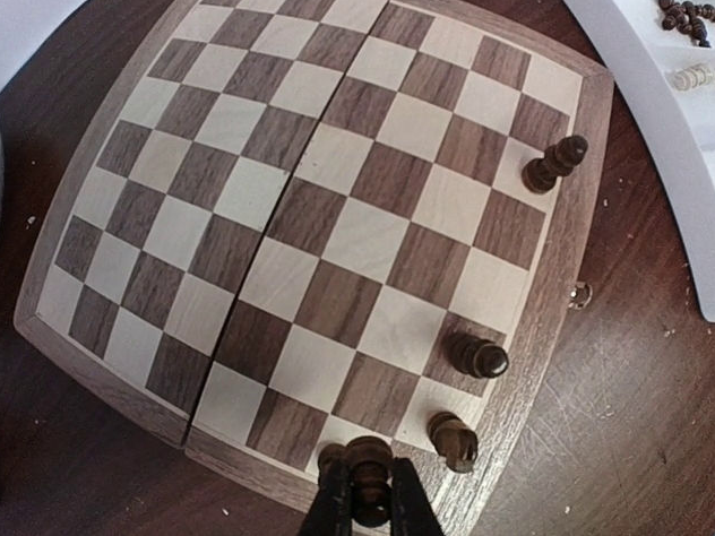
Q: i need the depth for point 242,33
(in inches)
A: 7.4 inches
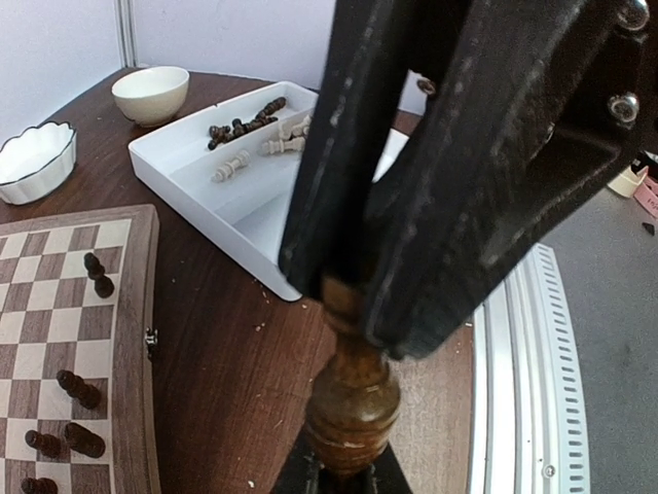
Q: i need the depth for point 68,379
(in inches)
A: 6.1 inches
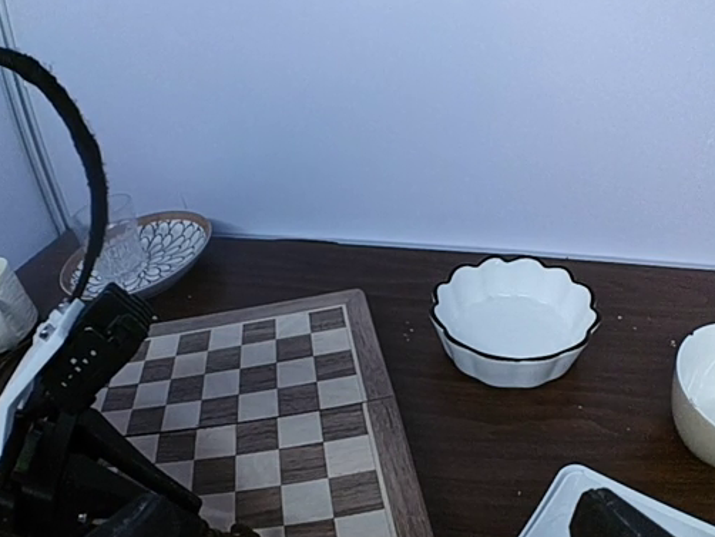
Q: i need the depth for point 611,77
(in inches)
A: 16.4 inches
